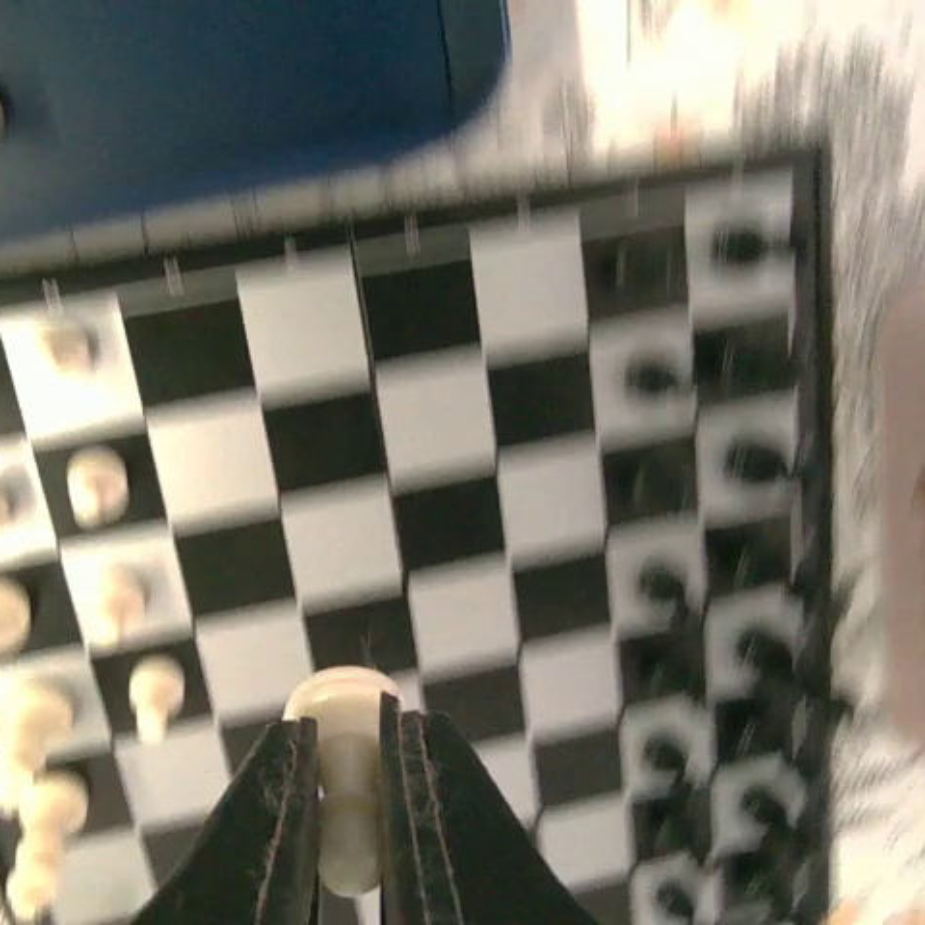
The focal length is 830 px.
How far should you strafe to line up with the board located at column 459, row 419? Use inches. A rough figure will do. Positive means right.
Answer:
1
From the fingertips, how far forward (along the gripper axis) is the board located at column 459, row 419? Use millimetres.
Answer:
151
